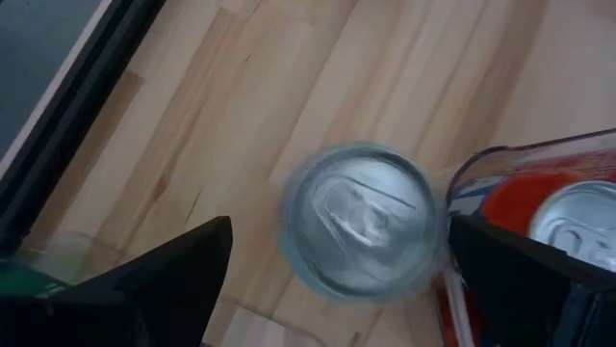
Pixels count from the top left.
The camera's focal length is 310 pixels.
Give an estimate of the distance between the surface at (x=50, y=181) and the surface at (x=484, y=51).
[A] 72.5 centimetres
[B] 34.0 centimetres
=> B
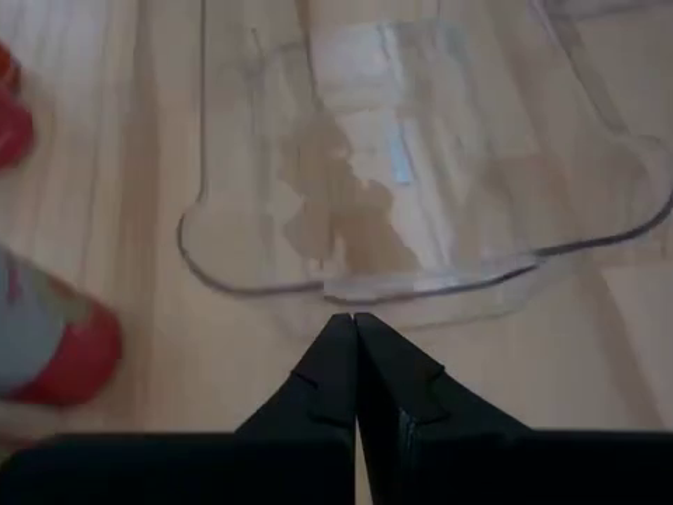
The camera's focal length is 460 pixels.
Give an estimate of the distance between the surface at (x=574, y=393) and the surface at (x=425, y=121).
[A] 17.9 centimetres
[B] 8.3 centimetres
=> A
